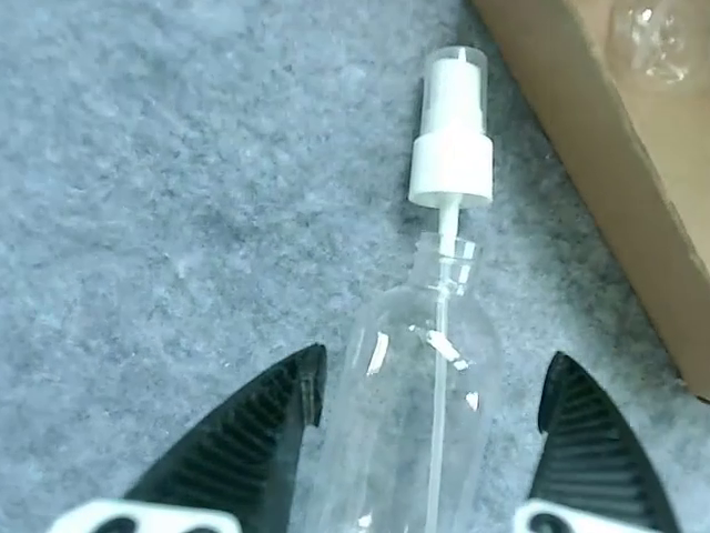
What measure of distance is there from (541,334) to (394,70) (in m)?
0.094

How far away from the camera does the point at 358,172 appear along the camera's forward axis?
0.495 ft

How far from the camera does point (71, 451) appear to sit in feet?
0.480

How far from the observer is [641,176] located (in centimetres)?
12.2

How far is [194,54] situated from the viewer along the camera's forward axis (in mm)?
145

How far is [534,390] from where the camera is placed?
0.524ft

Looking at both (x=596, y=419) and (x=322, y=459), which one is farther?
(x=322, y=459)

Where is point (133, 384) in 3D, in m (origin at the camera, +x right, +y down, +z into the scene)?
(-0.068, 0.035, 0.147)

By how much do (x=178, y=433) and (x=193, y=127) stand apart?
9.0 centimetres

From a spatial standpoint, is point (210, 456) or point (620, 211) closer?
point (210, 456)

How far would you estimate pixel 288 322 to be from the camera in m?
0.151

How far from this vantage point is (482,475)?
0.159 meters

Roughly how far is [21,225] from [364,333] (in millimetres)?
103

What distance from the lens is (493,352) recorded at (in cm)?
15.7

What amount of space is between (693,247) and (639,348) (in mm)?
53

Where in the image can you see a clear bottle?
[405,389]

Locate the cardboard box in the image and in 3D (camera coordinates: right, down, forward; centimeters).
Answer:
[599,133], at (5.9, -3.4, 12.9)

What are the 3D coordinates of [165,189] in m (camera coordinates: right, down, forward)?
(-0.058, -0.022, 0.145)
